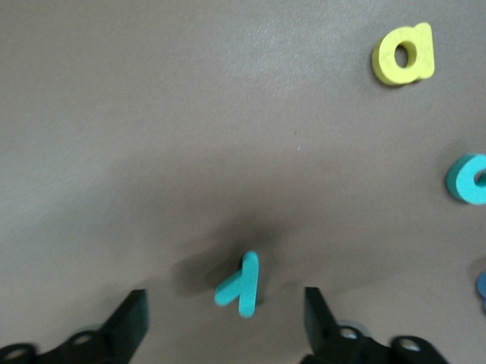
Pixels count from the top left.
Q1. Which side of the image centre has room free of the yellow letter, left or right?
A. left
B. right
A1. A

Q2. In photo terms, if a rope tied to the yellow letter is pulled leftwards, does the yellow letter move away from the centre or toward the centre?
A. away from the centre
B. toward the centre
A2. B

